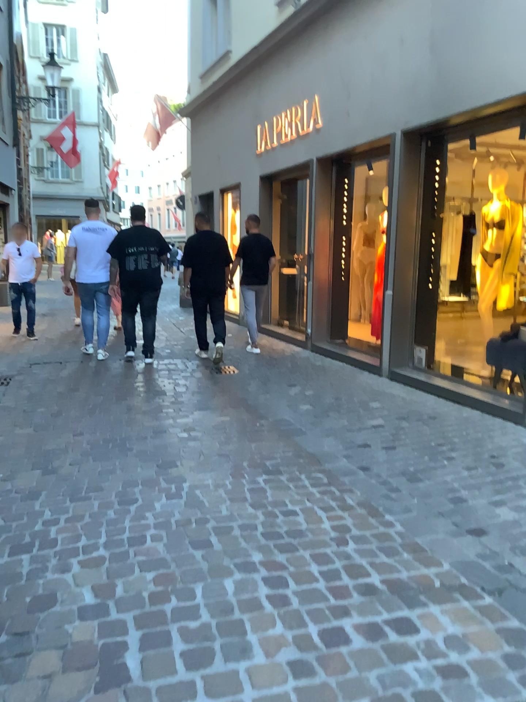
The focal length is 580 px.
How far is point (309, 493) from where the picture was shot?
312 cm

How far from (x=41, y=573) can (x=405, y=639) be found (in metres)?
1.39

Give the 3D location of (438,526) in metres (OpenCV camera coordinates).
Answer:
(0.84, 0.87, 2.77)

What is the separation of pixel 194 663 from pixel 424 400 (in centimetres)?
329

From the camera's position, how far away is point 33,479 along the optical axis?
3232 mm

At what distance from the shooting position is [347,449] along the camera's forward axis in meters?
3.83

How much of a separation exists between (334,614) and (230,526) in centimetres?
78

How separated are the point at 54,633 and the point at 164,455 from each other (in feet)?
5.70

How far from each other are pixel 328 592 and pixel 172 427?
2.20 meters

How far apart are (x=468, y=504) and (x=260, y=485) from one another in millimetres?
1092

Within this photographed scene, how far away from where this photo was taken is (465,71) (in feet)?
14.7

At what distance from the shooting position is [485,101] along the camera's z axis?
14.4 ft

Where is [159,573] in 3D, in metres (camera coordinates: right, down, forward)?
(-0.40, 0.89, 2.27)

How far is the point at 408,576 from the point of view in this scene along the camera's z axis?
91.7 inches

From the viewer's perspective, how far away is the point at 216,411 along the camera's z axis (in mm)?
4590

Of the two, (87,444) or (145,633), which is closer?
(145,633)

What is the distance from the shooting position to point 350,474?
3404mm

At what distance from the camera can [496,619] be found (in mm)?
2062

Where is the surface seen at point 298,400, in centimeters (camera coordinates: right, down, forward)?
(31, 48, 490)
